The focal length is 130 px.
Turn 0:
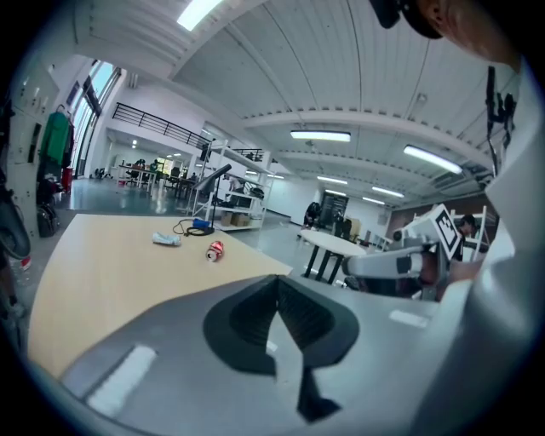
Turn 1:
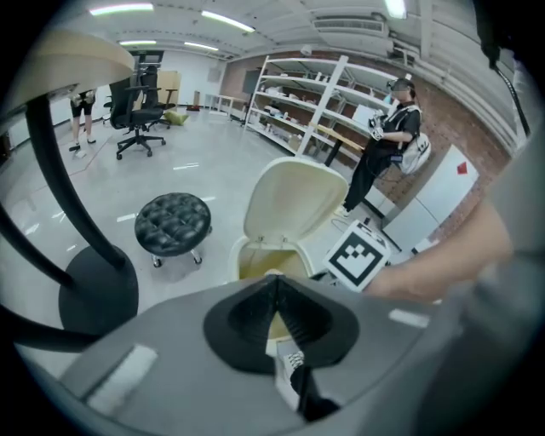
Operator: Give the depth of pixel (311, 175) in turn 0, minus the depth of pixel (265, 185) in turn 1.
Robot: 4.6 metres
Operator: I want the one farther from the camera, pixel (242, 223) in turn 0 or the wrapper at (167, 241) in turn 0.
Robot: pixel (242, 223) in turn 0
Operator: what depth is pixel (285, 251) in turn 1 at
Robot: approximately 0.3 metres
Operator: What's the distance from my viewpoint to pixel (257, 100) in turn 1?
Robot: approximately 2.8 metres
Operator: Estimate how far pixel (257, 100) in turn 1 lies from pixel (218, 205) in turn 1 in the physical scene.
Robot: approximately 3.4 metres
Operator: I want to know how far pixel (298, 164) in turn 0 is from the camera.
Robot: approximately 4.8 metres
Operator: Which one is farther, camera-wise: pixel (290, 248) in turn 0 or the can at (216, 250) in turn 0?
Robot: pixel (290, 248) in turn 0
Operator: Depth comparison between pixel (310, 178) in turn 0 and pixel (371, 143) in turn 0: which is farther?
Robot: pixel (310, 178) in turn 0
